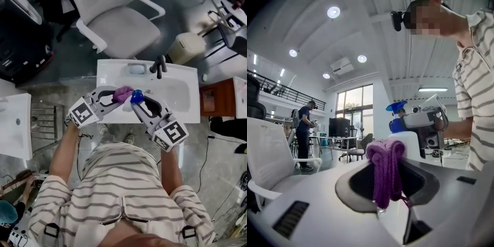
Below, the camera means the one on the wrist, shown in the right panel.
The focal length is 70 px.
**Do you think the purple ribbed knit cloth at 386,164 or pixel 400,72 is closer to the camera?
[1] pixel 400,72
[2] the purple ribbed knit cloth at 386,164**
2

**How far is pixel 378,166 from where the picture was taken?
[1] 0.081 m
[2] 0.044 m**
1

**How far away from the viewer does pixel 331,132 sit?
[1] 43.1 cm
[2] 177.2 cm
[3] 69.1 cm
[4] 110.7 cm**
2

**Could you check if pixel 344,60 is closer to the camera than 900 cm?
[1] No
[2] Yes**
2

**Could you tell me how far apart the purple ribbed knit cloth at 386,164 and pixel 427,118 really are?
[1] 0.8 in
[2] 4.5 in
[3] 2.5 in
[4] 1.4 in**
2

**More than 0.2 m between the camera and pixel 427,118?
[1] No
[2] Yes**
1

